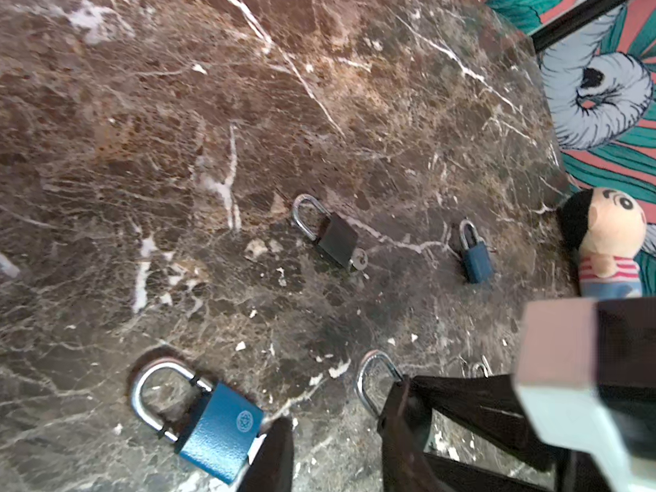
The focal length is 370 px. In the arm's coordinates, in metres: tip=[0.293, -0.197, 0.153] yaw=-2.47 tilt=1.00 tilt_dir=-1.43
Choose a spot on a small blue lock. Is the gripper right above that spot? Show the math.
Small blue lock: at (220, 433)
Going straight down, the gripper lands at: (164, 402)
Offset right in the picture ~ 0.026 m
Offset up in the picture ~ -0.016 m
Picture right, in the arm's axes = (cos(yaw), sin(yaw)) = (cos(-2.47), sin(-2.47)) = (-0.783, -0.622)
Picture up, in the arm's axes = (-sin(yaw), cos(yaw)) = (0.622, -0.783)
Move = offset right * picture right + offset up * picture up = 0.026 * (-0.783, -0.622) + (-0.016) * (0.622, -0.783) = (-0.030, -0.004) m
New position = tip + move = (0.293, -0.197) + (-0.030, -0.004) = (0.263, -0.201) m
Distance to move = sqrt((-0.030)**2 + (-0.004)**2) = 0.030 m
Lined up (within 0.02 m)? 0.030 >= 0.02, so no
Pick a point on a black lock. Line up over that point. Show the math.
Black lock: at (338, 243)
Going straight down, the gripper lands at: (164, 402)
Offset right in the picture ~ 0.106 m
Offset up in the picture ~ 0.098 m
Picture right, in the arm's axes = (cos(yaw), sin(yaw)) = (cos(-2.47), sin(-2.47)) = (-0.783, -0.622)
Picture up, in the arm's axes = (-sin(yaw), cos(yaw)) = (0.622, -0.783)
Move = offset right * picture right + offset up * picture up = 0.106 * (-0.783, -0.622) + 0.098 * (0.622, -0.783) = (-0.022, -0.143) m
New position = tip + move = (0.293, -0.197) + (-0.022, -0.143) = (0.271, -0.340) m
Distance to move = sqrt((-0.022)**2 + (-0.143)**2) = 0.145 m
Lined up before moving (within 0.02 m)? 0.145 >= 0.02, so no
